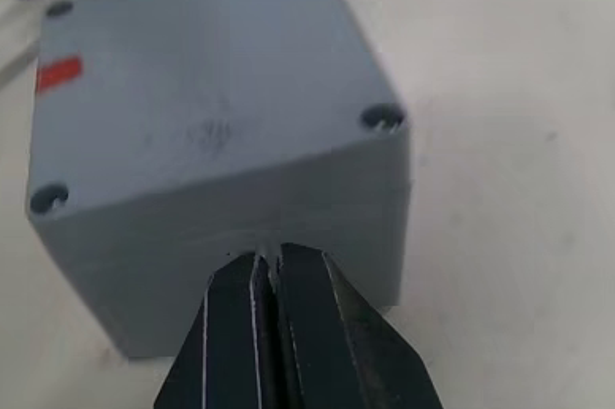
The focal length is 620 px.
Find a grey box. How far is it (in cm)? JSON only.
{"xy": [221, 118], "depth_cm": 10.4}
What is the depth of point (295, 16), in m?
0.122
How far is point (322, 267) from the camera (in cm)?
9.5
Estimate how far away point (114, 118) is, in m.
0.109
